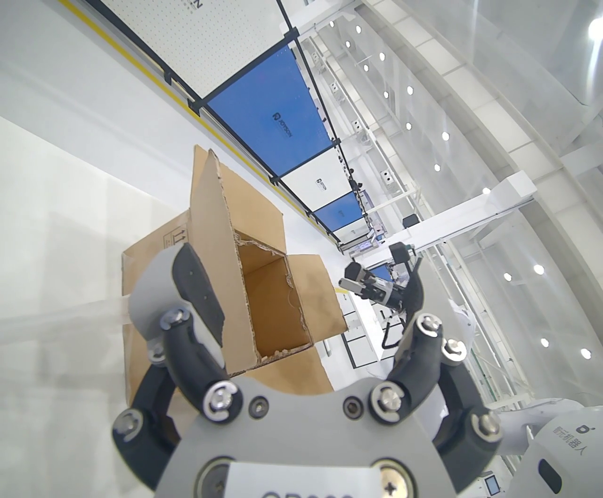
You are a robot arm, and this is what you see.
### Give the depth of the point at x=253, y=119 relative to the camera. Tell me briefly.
The point at x=253, y=119 sits 226 centimetres from the camera.

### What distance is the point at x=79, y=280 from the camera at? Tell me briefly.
From the lens, the point at x=79, y=280 is about 30 centimetres away.

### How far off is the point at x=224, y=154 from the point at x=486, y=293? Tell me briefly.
The Euclidean distance from the point at x=486, y=293 to the point at x=224, y=154 measures 664 centimetres.

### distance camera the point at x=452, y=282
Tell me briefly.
The range from the camera to the point at x=452, y=282 is 604 centimetres.

